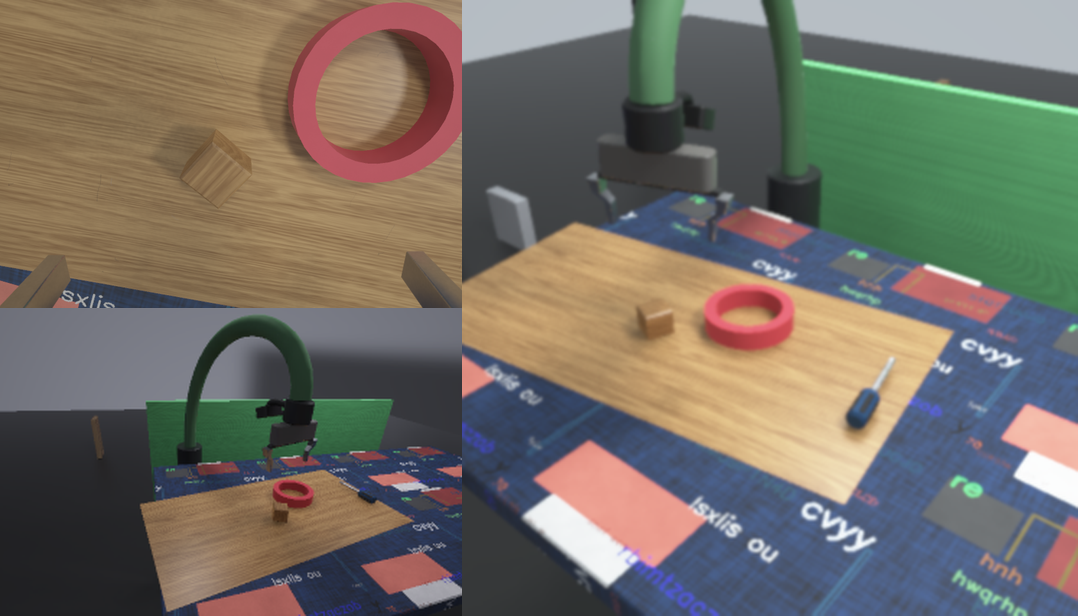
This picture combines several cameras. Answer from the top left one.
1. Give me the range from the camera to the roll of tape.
~19.3 cm.
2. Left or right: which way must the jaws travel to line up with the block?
Left.
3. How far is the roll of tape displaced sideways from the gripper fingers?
Right 12.1 cm.
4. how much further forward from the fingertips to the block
~9.2 cm.
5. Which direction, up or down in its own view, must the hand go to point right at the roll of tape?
Up.
